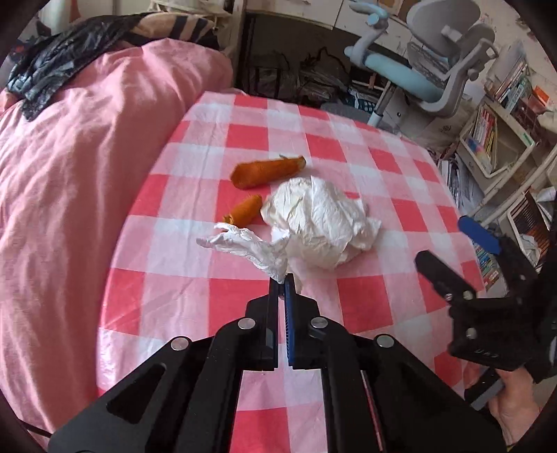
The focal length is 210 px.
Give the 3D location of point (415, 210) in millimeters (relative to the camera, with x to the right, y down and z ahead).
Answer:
(204, -23, 269)

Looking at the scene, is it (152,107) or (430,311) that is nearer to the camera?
(430,311)

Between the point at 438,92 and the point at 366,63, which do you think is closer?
the point at 438,92

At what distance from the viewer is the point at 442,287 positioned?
102mm

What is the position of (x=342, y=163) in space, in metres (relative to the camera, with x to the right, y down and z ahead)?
(0.091, -0.089, 0.282)

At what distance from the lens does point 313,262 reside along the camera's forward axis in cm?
18.2

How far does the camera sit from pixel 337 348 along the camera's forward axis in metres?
0.061

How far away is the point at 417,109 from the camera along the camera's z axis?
2.430 ft

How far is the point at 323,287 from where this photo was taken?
18.3cm

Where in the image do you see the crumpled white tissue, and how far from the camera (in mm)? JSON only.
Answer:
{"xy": [320, 226], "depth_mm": 174}

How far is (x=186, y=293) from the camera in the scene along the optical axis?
15.4cm

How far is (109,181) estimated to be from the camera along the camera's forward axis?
0.166 meters

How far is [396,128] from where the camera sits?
0.913 m

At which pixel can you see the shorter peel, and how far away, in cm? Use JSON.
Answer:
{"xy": [243, 210], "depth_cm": 18.8}

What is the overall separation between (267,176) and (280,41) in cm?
146.3

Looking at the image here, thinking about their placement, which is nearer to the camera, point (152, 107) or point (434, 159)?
point (152, 107)

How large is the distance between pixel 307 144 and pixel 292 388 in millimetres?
289

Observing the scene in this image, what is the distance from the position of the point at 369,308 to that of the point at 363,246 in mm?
61

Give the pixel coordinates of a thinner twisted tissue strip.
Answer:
[243,244]

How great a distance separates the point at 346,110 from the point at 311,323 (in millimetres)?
1094

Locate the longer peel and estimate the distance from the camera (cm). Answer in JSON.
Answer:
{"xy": [266, 171], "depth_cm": 22.0}
